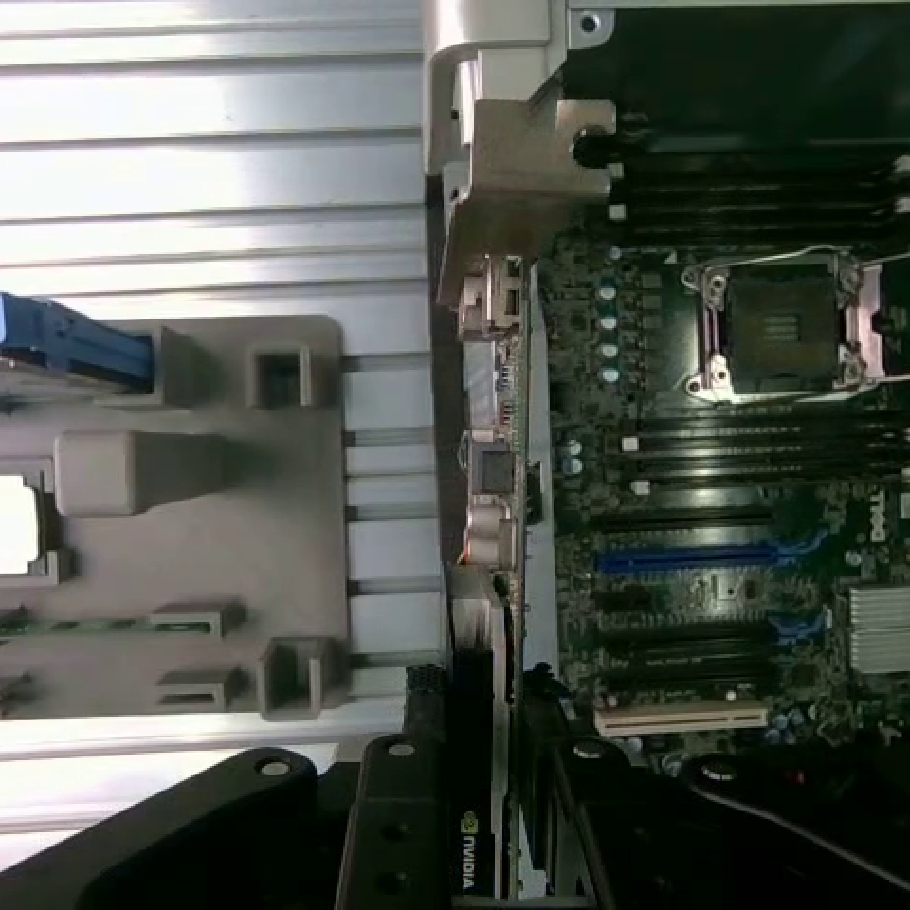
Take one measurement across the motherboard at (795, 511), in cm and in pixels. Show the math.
Real span ~ 30.4 cm
Edges: (795, 156), (795, 742)
Span in pixels = 742 - 156 = 586 px
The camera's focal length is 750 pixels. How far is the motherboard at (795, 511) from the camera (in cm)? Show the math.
Depth = focal length * real span / span in pixels = 750 * 30.4 / 586 = 38.9 cm
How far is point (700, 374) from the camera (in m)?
0.383
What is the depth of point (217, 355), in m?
0.391
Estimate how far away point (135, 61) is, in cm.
39.0
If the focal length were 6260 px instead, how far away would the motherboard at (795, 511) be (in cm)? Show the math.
Depth = focal length * real span / span in pixels = 6260 * 30.4 / 586 = 324.8 cm
